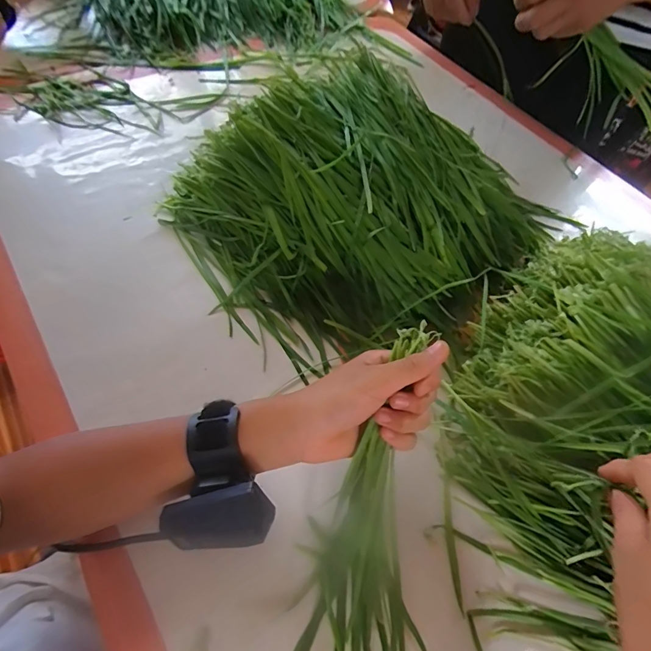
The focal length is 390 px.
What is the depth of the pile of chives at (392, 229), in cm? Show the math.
Edge pixels: (231, 107), (466, 319)
True size ≈ 34.9 cm
Size in pixels = √((466 − 231)² + (319 − 107)²) = 316 px
Depth = focal length × true size / size in pixels = 390 × 34.9 / 316 = 43.1 cm
